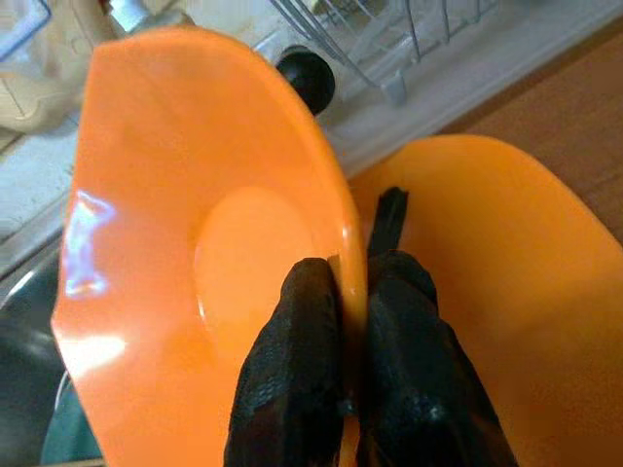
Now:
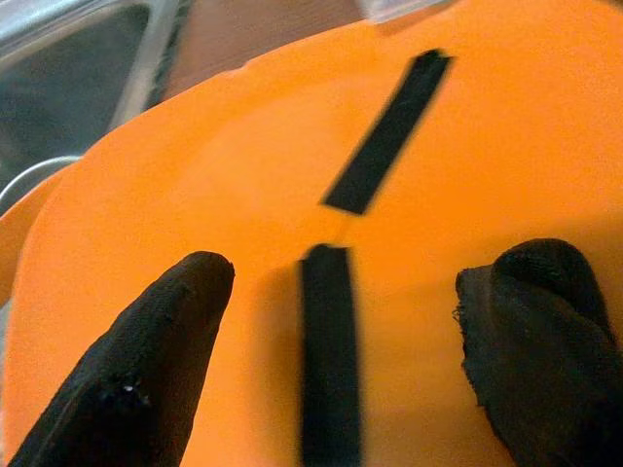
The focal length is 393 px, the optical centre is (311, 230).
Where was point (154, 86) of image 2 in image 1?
hidden
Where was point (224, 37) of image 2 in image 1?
hidden
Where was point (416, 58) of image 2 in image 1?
[380, 198]
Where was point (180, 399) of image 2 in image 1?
on the gripper
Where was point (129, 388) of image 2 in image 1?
on the gripper
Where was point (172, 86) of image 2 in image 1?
hidden
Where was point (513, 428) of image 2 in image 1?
on the gripper
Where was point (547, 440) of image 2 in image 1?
on the gripper
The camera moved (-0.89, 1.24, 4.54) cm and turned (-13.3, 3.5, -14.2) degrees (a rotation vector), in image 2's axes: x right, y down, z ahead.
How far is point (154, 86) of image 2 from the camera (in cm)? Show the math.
Same point in image 1: hidden, so can't triangulate
Depth ~ 25.7 cm
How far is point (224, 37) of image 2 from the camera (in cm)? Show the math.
Same point in image 1: hidden, so can't triangulate
Depth ~ 27.1 cm
